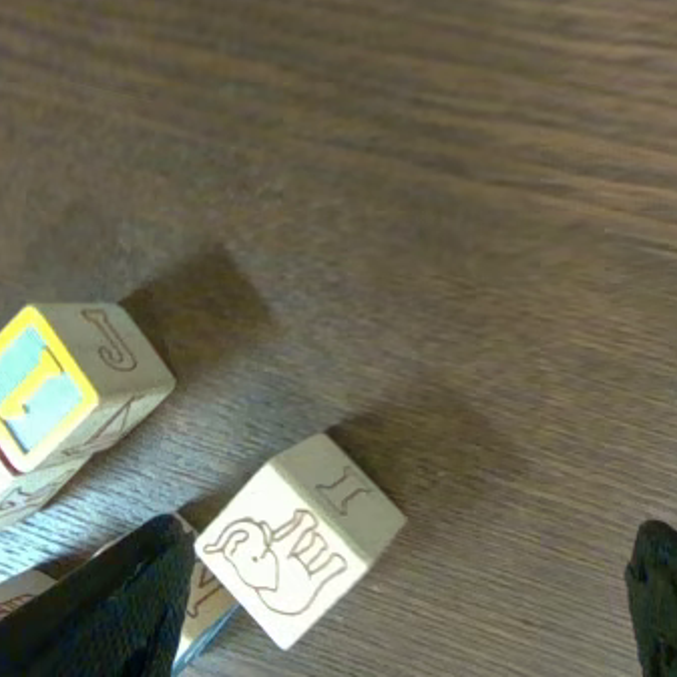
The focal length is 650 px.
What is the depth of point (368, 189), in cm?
16.2
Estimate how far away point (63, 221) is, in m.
0.184
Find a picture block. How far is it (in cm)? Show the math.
Pixel: (302, 533)
Edge pixels: (237, 597), (362, 472)
Size in the image = √((362 - 237)² + (597 - 472)²) = 177 px
Real size ≈ 3.8 cm
Depth = focal length × real size / size in the image = 650 × 3.8 / 177 = 14.0 cm
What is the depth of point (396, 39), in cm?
16.0
